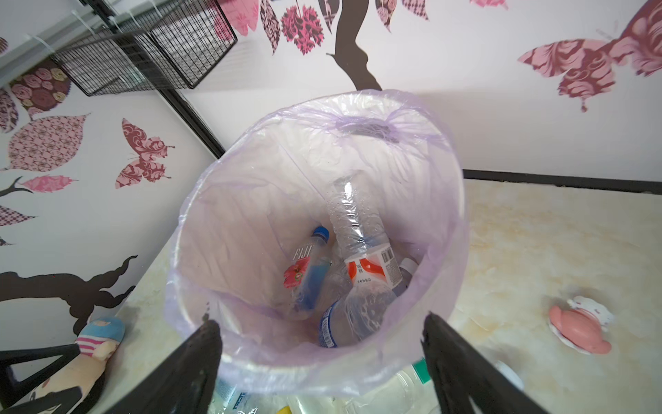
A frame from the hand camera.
The camera sees the spot at 177,15 at a depth of 45 cm.
Taking depth into account, the spot at 177,15 and the spot at 445,138 are 54 cm apart.
In this image, the depth of the spot at 226,127 is roughly 75 cm.
The camera sees the spot at 455,395 at a depth of 8 cm.
